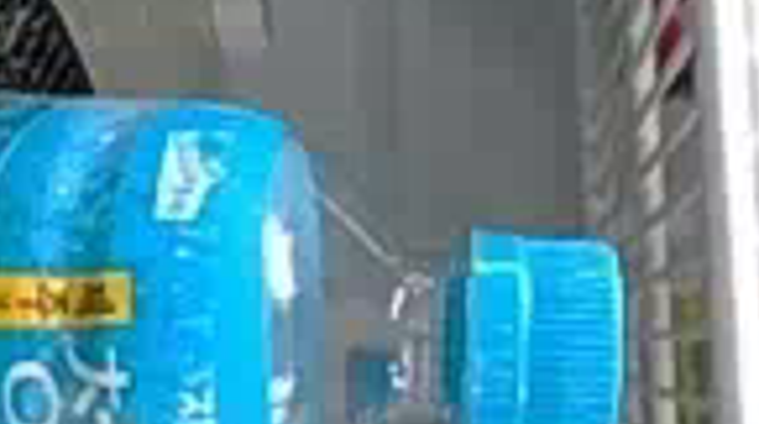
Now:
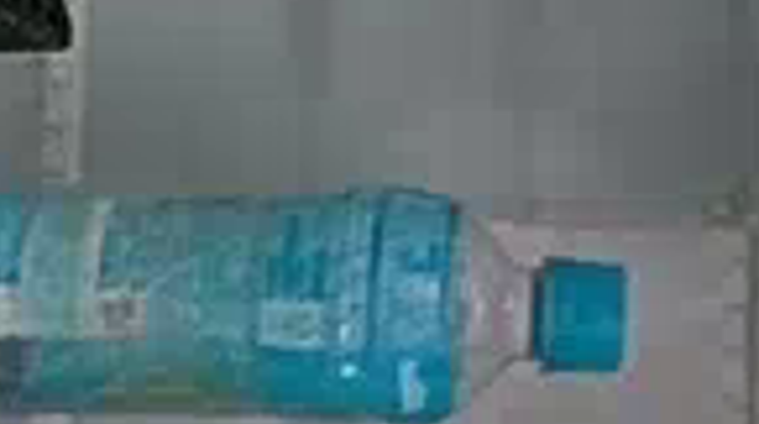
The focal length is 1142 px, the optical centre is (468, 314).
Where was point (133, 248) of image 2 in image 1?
hidden
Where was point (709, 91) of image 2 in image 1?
[543, 173]
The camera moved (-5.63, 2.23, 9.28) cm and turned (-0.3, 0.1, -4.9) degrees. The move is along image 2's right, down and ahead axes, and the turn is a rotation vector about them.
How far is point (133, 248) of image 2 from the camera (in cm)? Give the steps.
Same point in image 1: hidden, so can't triangulate
Estimated depth ≈ 28.5 cm
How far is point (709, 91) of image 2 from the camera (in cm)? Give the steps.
Same point in image 1: (543, 173)
Lens distortion: small
Corrected for the turn = (543, 173) rotated by (0.3, -0.1, 4.9) degrees = (553, 174)
Shift in x = 553 - 709 = -156 px
Pixels from centre = 553 - 468 = 85 px
Depth = (focal length * move right - pixels from centre * move ahead) / shift = (1142 * (-5.63) - 85 * 9.28) / (-156) = (-6429.46 - 788.8) / (-156) = -7218.26 / (-156) = 46.3 cm
